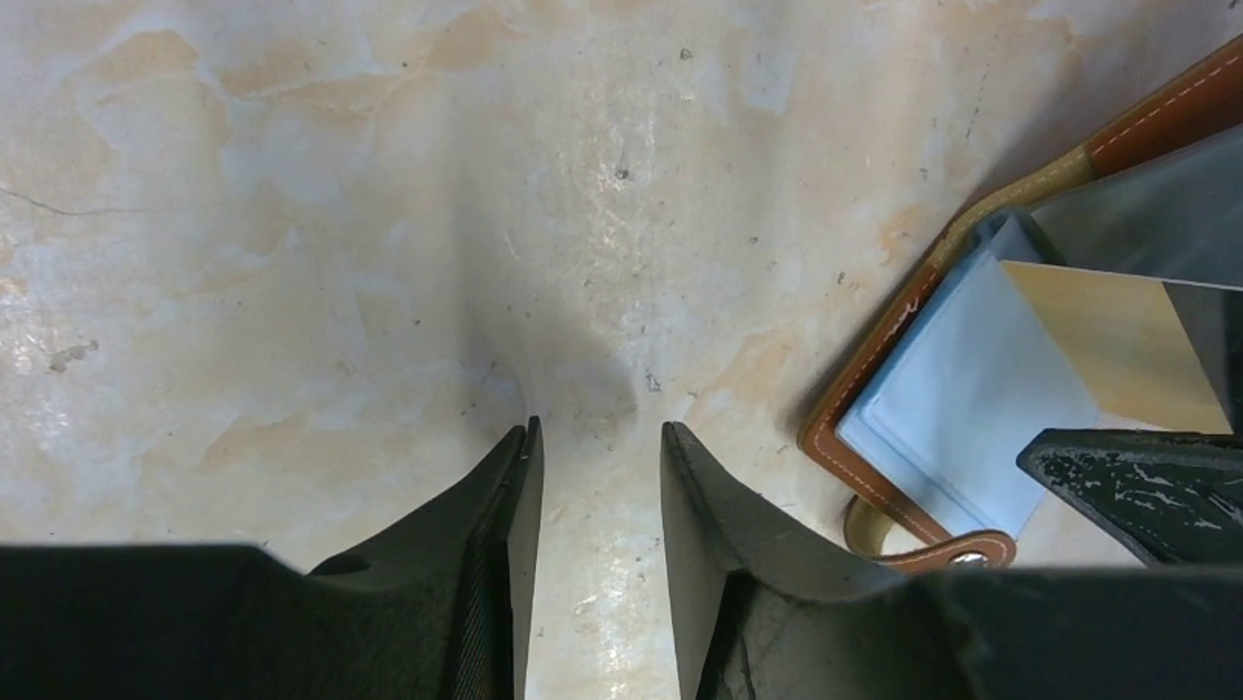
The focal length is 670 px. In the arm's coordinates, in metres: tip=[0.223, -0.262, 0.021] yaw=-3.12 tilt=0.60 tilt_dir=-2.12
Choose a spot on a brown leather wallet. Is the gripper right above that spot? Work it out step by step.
Brown leather wallet: at (1191, 108)
Spot straight below the gripper: (585, 421)
Offset right in the image ≈ 0.148 m
Offset up in the image ≈ 0.069 m
Image right, in the arm's axes = (cos(yaw), sin(yaw)) = (cos(-3.12), sin(-3.12)) = (-1.000, -0.022)
Image up, in the arm's axes = (-sin(yaw), cos(yaw)) = (0.022, -1.000)
Move = offset right × image right + offset up × image up = 0.148 × (-1.000, -0.022) + 0.069 × (0.022, -1.000) = (-0.146, -0.072) m
Target = tip + move = (0.223, -0.262) + (-0.146, -0.072) = (0.077, -0.334) m
Length of the move = √((-0.146)² + (-0.072)²) = 0.163 m
Lined up (within 0.02 m)? 0.163 ≥ 0.02, so no
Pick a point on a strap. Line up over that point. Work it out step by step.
Strap: at (985, 546)
Spot straight below the gripper: (585, 421)
Offset right in the image ≈ 0.121 m
Offset up in the image ≈ -0.056 m
Image right, in the arm's axes = (cos(yaw), sin(yaw)) = (cos(-3.12), sin(-3.12)) = (-1.000, -0.022)
Image up, in the arm's axes = (-sin(yaw), cos(yaw)) = (0.022, -1.000)
Move = offset right × image right + offset up × image up = 0.121 × (-1.000, -0.022) + (-0.056) × (0.022, -1.000) = (-0.122, 0.053) m
Target = tip + move = (0.223, -0.262) + (-0.122, 0.053) = (0.101, -0.209) m
Length of the move = √((-0.122)² + 0.053²) = 0.133 m
Lined up before moving (within 0.02 m)? 0.133 ≥ 0.02, so no
